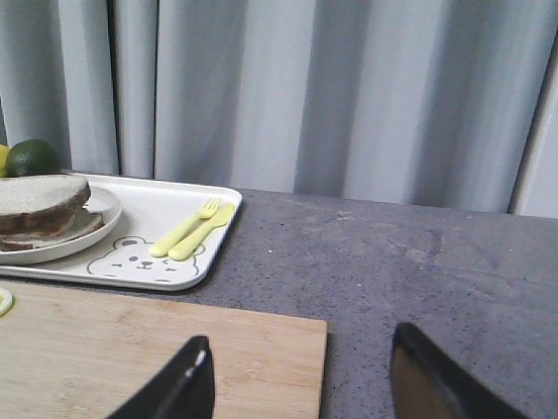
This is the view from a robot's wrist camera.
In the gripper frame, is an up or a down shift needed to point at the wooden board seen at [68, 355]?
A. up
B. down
B
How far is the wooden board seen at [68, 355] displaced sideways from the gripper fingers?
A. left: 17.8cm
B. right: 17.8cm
A
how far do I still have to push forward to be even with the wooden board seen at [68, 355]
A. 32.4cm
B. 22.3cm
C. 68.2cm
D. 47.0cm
B
